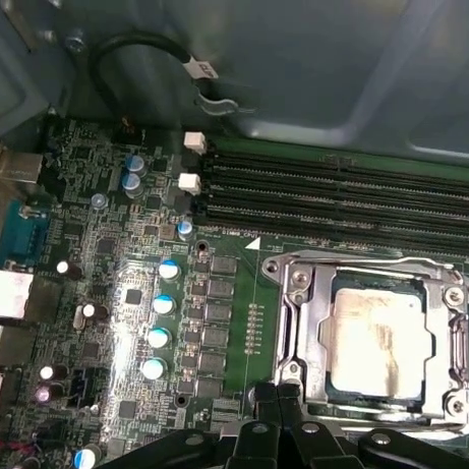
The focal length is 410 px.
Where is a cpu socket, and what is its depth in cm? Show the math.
Location: (372, 331)
Edges: (277, 338), (468, 351)
Span in the image = √((468 - 277)² + (351 - 338)²) = 191 px
True span ≈ 8.3 cm
Distance = focal length × true span / span in the image = 410 × 8.3 / 191 = 17.8 cm
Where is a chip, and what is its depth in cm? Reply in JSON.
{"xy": [133, 295], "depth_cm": 17.5}
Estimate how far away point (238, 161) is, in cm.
18.9
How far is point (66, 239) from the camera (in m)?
0.180
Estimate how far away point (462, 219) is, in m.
0.191
